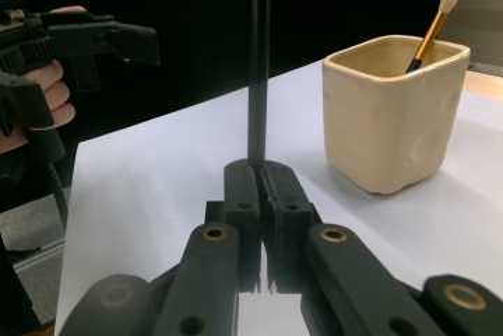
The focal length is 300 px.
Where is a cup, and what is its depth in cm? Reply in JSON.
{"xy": [390, 108], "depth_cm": 21.3}
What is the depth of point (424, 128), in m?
0.227
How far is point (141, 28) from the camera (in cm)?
21.9
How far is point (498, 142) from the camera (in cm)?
28.8
